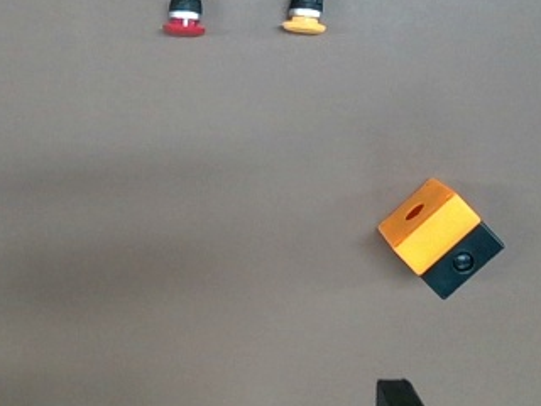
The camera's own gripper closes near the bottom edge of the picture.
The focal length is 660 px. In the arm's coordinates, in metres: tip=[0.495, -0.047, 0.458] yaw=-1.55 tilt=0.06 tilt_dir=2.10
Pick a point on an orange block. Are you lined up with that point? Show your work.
Orange block: at (431, 220)
Spot straight below the gripper: (235, 147)
Error right in the picture ≈ 0.168 m
Error up in the picture ≈ -0.056 m
Picture right, in the arm's axes = (cos(yaw), sin(yaw)) = (cos(-1.55), sin(-1.55)) = (0.021, -1.000)
Picture up, in the arm's axes = (-sin(yaw), cos(yaw)) = (1.000, 0.021)
Move = error right × picture right + error up × picture up = 0.168 × (0.021, -1.000) + (-0.056) × (1.000, 0.021) = (-0.052, -0.169) m
Target = tip + move = (0.495, -0.047) + (-0.052, -0.169) = (0.443, -0.216) m
Distance to move = √((-0.052)² + (-0.169)²) = 0.177 m
Lined up (within 0.02 m)? 0.177 ≥ 0.02, so no
